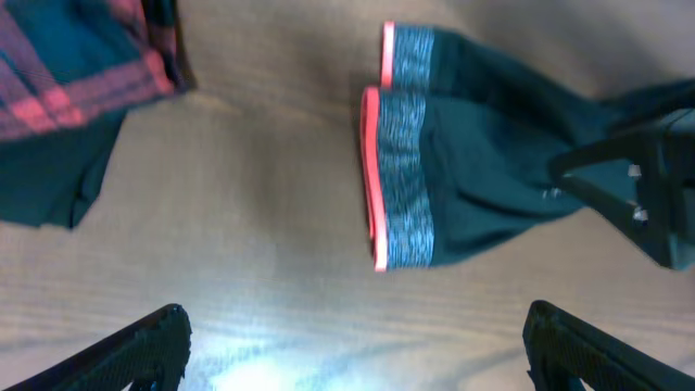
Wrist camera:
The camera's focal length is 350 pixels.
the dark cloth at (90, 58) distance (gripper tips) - 230 millimetres
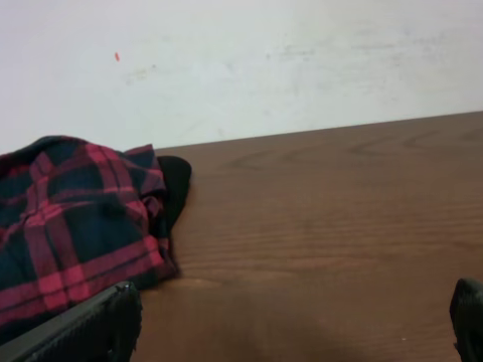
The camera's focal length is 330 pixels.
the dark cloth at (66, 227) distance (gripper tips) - 246 millimetres
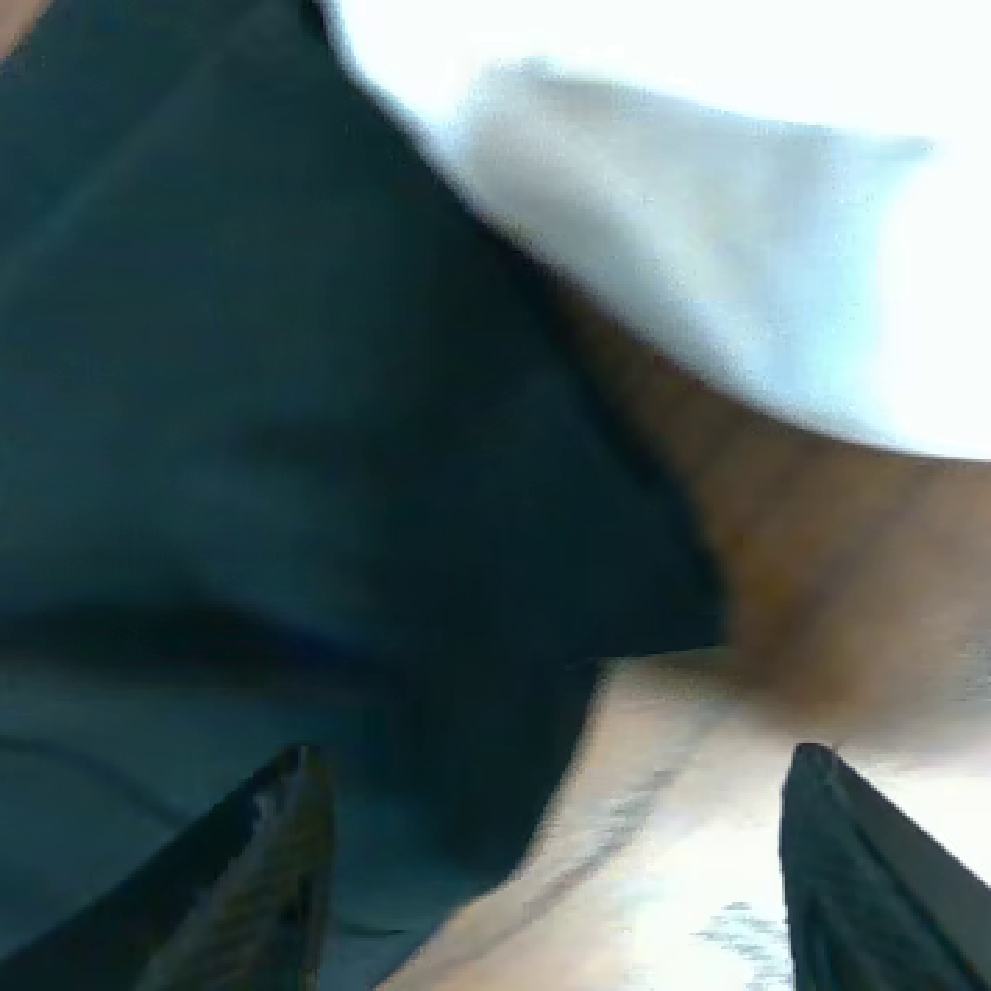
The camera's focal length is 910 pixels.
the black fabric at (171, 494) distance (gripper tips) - 88 millimetres
